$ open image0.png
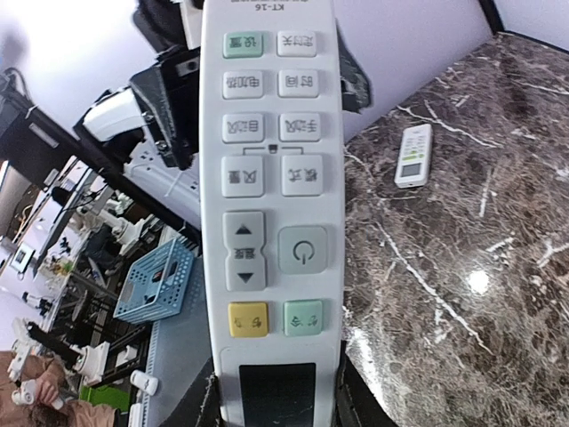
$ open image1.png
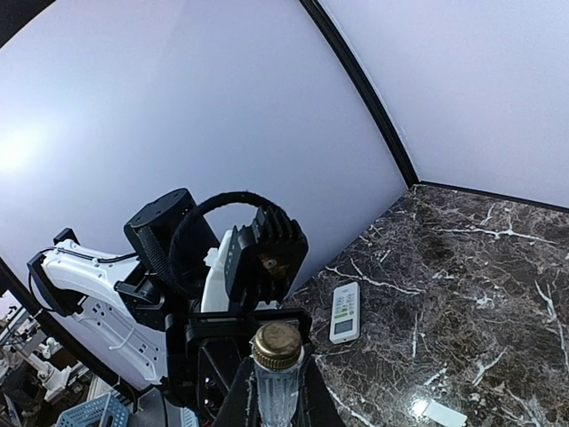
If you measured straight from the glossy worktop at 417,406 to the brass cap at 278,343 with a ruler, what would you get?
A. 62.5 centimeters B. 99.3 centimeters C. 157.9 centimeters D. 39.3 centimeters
D

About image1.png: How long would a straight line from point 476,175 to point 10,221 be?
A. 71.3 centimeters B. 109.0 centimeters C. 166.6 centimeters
B

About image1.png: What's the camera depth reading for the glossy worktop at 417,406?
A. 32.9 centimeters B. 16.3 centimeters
A

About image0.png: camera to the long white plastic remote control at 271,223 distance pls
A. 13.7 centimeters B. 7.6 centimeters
B

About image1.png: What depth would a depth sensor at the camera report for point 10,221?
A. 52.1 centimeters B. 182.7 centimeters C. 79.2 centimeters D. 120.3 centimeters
A

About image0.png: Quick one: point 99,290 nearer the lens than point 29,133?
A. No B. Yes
A

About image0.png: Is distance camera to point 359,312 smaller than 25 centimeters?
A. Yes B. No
B

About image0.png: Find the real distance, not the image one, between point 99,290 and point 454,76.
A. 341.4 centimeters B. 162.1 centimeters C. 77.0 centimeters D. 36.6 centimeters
A

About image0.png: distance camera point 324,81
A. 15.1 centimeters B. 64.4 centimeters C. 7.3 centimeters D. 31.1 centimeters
C

